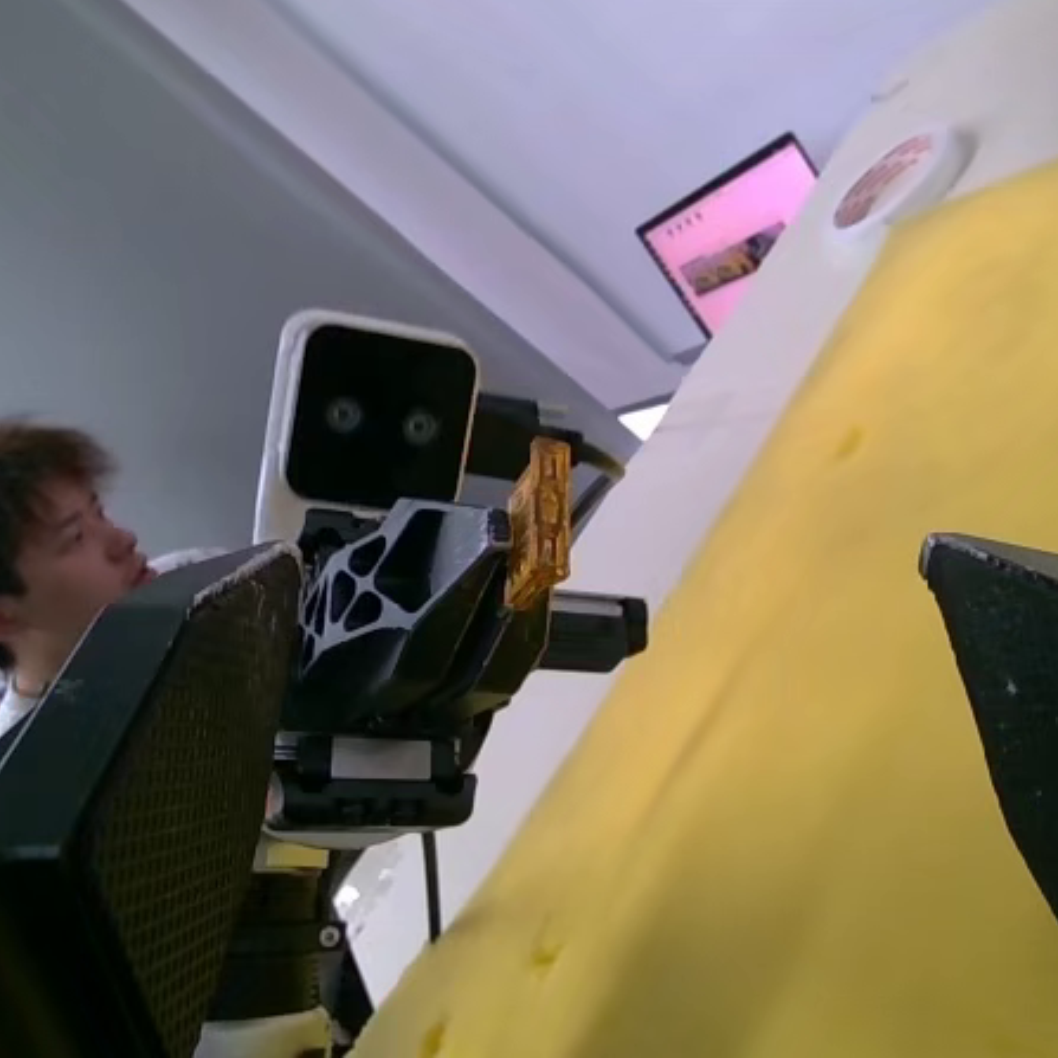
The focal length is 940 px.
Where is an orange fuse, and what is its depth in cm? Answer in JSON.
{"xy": [543, 526], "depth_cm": 12.1}
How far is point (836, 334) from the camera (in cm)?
51.0
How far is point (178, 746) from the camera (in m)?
0.069
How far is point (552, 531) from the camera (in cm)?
12.2
